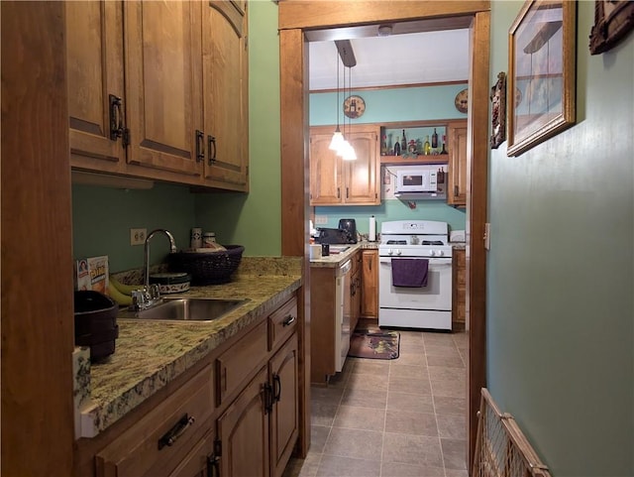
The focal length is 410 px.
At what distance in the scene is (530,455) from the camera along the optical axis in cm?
111

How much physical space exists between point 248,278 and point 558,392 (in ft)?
4.72

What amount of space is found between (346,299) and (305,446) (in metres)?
1.45

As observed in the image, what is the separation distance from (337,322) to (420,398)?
757mm

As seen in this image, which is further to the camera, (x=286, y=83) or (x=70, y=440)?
(x=286, y=83)

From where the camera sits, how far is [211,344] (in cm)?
107

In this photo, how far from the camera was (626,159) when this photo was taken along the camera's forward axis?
69cm

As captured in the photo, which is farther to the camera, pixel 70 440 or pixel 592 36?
pixel 592 36

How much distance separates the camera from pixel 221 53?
1786 mm

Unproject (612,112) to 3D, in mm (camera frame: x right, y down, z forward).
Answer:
(533, -227, 734)

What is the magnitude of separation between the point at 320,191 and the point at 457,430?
3121mm

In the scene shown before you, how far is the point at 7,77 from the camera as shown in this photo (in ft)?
1.72

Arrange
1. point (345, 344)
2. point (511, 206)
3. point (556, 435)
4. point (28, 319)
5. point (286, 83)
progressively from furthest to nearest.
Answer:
point (345, 344) → point (286, 83) → point (511, 206) → point (556, 435) → point (28, 319)

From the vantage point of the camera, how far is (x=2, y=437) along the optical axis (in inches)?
20.9

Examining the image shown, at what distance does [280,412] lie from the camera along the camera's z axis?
1.75m

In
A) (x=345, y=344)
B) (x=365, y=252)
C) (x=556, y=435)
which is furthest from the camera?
(x=365, y=252)

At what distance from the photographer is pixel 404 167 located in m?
4.89

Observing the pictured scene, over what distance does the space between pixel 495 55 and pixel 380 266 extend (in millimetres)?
2844

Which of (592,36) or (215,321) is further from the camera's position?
(215,321)

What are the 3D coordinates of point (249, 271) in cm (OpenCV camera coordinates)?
(-35, 17, 210)

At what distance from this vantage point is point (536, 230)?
117 centimetres

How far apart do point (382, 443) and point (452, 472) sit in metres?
0.39

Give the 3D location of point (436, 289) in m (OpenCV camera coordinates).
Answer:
(1.24, 0.53, 4.24)
